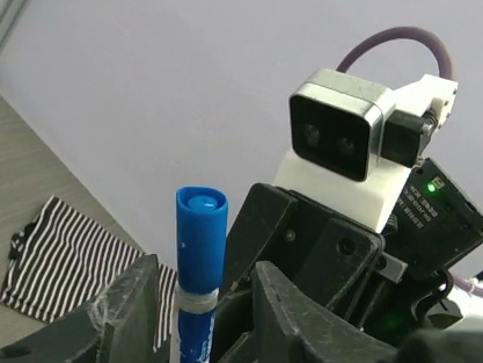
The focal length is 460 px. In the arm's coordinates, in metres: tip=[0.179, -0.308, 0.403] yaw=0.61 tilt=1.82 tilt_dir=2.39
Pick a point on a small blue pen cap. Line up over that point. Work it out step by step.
Small blue pen cap: pixel (200, 204)
Spot straight below the gripper: (201, 264)
Offset right in the picture ≈ -0.016 m
Offset up in the picture ≈ -0.004 m
Picture right, in the arm's axes = (cos(yaw), sin(yaw)) = (cos(0.61), sin(0.61)) = (0.820, 0.573)
Picture up, in the arm's axes = (-sin(yaw), cos(yaw)) = (-0.573, 0.820)
Move = offset right * picture right + offset up * picture up = -0.016 * (0.820, 0.573) + (-0.004) * (-0.573, 0.820) = (-0.011, -0.012) m
New position = tip + move = (0.179, -0.308) + (-0.011, -0.012) = (0.168, -0.320) m
Length of the move = sqrt((-0.011)^2 + (-0.012)^2) = 0.016 m
Lined up before moving (within 0.02 m)? 0.016 < 0.02, so yes
